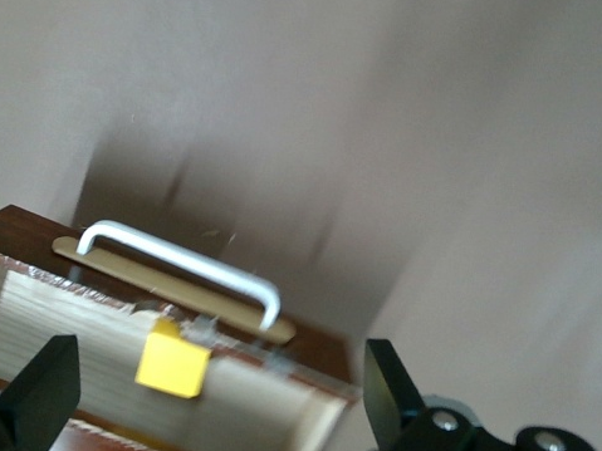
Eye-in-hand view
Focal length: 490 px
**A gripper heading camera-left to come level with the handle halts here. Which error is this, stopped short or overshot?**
stopped short

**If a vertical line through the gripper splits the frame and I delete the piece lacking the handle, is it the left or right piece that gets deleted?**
right

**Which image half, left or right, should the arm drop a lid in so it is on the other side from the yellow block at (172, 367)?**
right

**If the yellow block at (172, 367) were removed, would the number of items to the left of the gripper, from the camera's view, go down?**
yes

